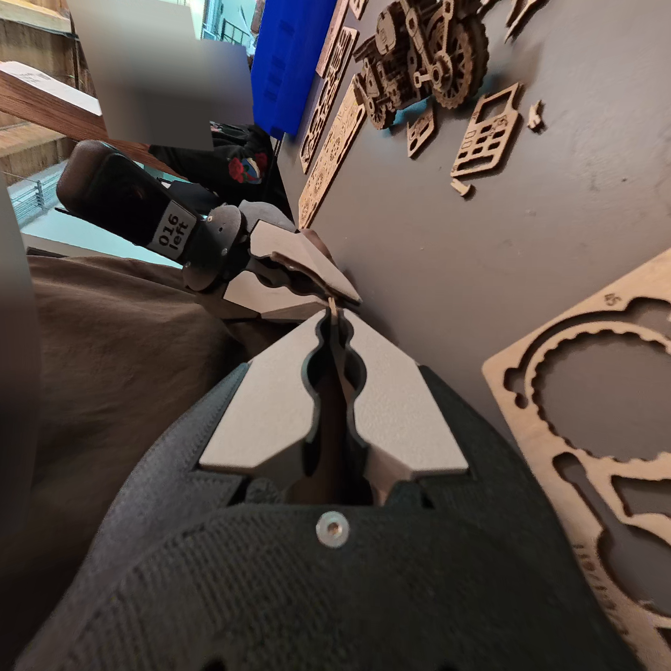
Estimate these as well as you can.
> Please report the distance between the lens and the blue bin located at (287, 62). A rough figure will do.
0.48m.
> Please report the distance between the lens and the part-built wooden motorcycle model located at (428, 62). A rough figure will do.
0.14m.
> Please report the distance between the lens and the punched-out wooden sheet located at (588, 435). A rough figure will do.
0.08m.
